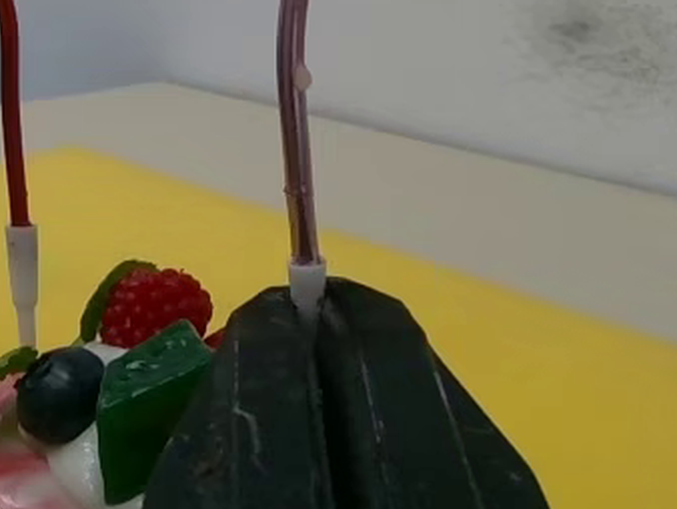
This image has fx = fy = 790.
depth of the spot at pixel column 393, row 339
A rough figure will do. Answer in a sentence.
I'd say 8 centimetres.
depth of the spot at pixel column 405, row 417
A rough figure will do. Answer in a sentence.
I'd say 7 centimetres.
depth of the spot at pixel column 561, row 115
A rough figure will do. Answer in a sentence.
I'd say 68 centimetres.
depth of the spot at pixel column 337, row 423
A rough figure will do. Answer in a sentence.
I'd say 7 centimetres.
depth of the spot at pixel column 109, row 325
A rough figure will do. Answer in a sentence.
I'd say 14 centimetres.
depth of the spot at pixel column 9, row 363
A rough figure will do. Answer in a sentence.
I'd say 14 centimetres.
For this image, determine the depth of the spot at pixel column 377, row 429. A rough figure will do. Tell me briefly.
Roughly 7 centimetres from the viewpoint.
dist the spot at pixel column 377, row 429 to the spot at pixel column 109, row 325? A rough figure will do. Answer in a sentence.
It comes to 8 centimetres.
